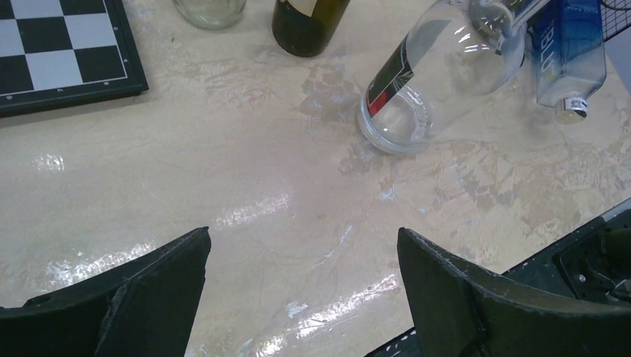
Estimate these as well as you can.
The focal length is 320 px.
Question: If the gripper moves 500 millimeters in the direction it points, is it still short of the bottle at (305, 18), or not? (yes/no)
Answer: no

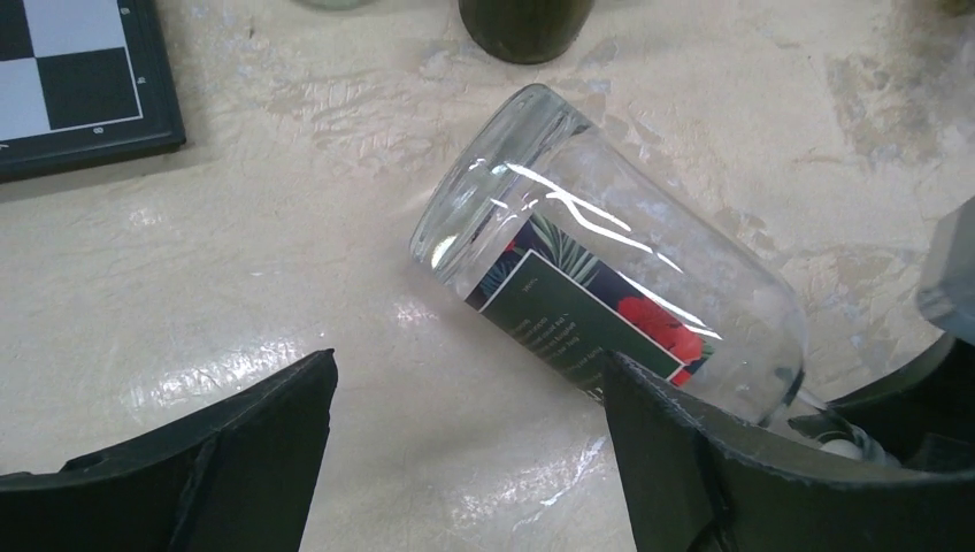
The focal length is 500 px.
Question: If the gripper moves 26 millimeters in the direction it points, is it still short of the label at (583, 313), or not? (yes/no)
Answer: yes

